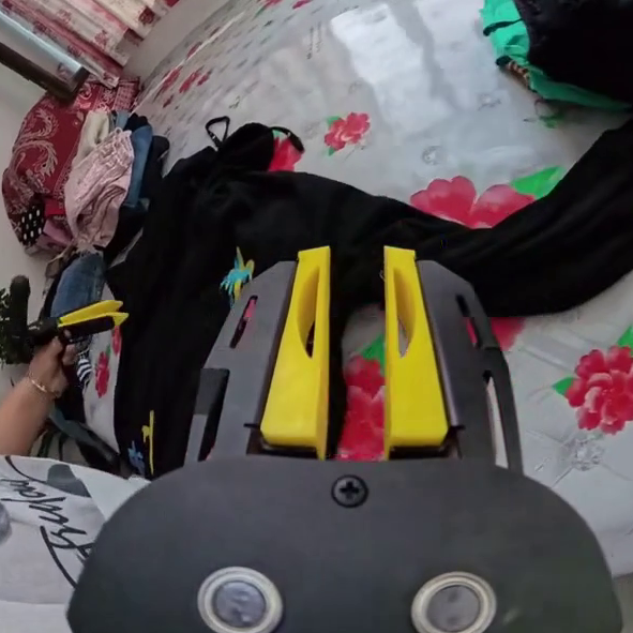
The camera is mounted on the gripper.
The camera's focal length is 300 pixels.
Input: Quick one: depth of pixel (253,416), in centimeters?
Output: Roughly 6.9 centimeters from the viewpoint.
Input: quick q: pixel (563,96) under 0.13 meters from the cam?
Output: no
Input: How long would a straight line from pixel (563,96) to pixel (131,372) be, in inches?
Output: About 33.0 inches apart.
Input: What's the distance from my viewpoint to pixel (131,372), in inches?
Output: It's roughly 22.4 inches from the lens.
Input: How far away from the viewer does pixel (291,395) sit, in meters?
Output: 0.073 meters or so.
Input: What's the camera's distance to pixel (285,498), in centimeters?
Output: Close to 5.1 centimeters.
